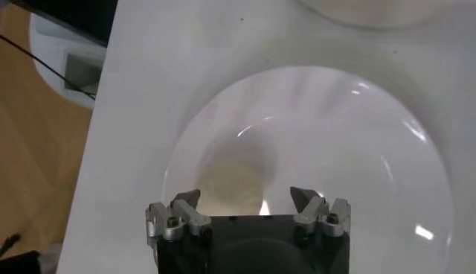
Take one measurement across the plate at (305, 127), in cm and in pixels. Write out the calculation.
True size ≈ 29.8 cm
Edge pixels: (198, 114), (452, 212)
Apparent size = sqrt((452 - 198)^2 + (212 - 114)^2) = 272 px
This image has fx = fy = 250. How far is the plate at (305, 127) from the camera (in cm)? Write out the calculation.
Distance = focal length * true size / apparent size = 250 * 29.8 / 272 = 27.4 cm
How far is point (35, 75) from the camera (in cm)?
108.5
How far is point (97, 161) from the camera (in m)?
0.303
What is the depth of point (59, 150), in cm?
107.6
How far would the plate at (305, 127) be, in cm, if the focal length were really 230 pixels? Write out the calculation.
Distance = focal length * true size / apparent size = 230 * 29.8 / 272 = 25.2 cm
